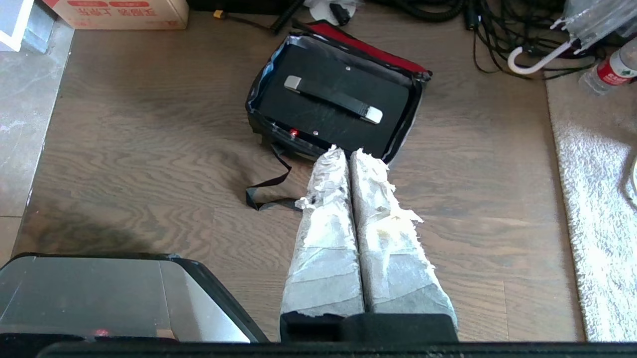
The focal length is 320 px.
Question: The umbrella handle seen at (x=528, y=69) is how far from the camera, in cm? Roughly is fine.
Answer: 74

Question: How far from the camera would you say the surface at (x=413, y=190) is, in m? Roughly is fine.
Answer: 0.71

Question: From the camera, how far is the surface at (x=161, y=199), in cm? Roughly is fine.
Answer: 73

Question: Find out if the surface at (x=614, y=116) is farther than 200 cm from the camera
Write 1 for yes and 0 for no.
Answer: 0

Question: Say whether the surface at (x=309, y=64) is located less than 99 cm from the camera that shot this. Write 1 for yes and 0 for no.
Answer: 1

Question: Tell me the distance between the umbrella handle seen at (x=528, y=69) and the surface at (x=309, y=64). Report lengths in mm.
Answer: 527

